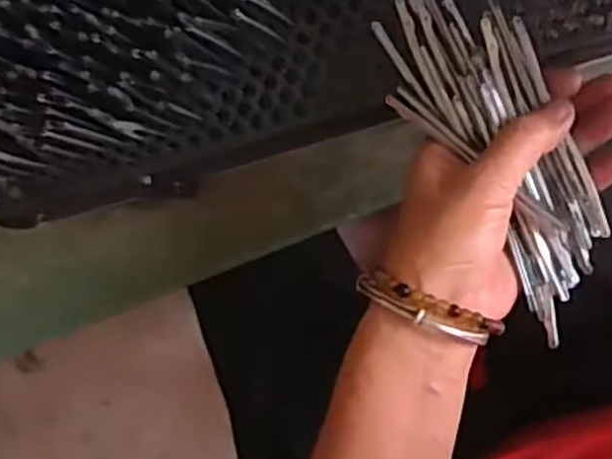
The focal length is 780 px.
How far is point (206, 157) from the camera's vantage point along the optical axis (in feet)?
1.38

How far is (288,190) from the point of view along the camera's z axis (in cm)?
49.5

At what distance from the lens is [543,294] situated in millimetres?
349

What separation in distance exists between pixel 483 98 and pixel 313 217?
166 millimetres

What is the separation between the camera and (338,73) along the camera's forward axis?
1.288 feet

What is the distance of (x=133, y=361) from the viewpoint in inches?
47.25

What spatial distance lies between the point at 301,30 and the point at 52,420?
99.8 cm

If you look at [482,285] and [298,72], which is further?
[298,72]

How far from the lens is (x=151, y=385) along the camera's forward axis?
1.20m

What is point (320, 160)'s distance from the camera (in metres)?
0.48

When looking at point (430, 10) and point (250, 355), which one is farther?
point (250, 355)

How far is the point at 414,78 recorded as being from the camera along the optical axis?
0.36 metres

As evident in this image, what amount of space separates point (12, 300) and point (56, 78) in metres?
0.22

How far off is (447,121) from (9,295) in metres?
0.34

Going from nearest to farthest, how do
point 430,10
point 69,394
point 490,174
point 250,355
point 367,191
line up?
point 490,174 < point 430,10 < point 367,191 < point 250,355 < point 69,394

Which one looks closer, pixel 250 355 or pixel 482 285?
pixel 482 285

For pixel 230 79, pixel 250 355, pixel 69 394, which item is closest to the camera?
pixel 230 79

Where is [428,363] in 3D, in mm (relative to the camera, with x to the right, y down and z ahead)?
(53, 58, 336)

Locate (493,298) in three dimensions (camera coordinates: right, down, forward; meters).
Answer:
(0.083, 0.030, 0.338)

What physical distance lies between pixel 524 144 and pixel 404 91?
0.226 feet

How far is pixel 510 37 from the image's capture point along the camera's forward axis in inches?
13.73

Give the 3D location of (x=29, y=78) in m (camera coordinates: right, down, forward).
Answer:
(-0.130, -0.072, 0.384)

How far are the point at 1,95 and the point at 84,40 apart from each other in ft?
0.17
